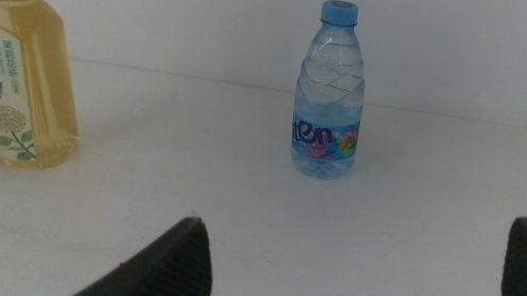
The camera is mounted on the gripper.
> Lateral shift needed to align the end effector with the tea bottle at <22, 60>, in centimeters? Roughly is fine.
25 cm to the left
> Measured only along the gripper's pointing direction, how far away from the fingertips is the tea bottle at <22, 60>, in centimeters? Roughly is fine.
~27 cm
